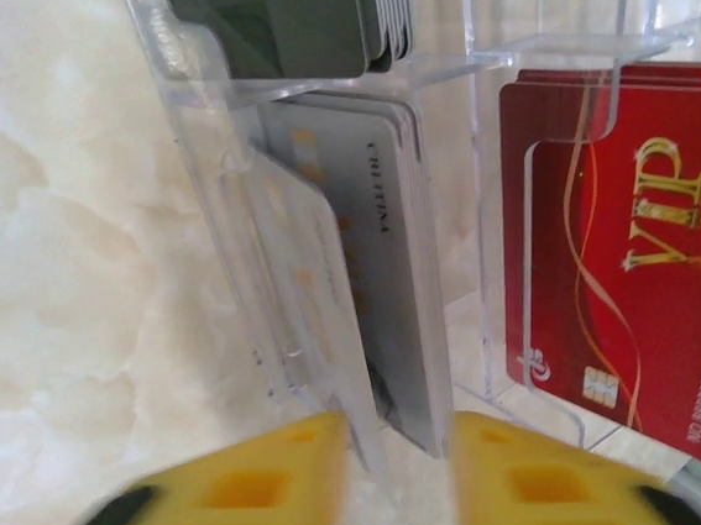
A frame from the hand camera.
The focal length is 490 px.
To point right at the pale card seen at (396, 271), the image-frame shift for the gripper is up.
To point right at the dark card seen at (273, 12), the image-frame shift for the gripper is up.
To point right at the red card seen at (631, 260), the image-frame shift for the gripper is up.
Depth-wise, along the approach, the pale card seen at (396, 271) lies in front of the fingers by 1.6 cm.
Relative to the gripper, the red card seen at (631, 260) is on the right.
